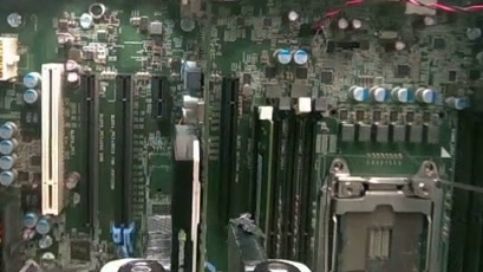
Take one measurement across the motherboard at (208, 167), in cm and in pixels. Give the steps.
Physical size ~ 27.3 cm
Opposite edges: (6, 189), (457, 141)
Apparent size = sqrt((457 - 6)**2 + (189 - 141)**2) = 454 px
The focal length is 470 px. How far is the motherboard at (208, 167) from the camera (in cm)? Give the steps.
Distance = focal length * physical size / apparent size = 470 * 27.3 / 454 = 28.3 cm
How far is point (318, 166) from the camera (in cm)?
27.9
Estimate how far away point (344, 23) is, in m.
0.26
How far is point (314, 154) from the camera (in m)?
0.27
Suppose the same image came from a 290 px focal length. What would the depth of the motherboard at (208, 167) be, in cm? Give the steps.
Distance = focal length * physical size / apparent size = 290 * 27.3 / 454 = 17.4 cm
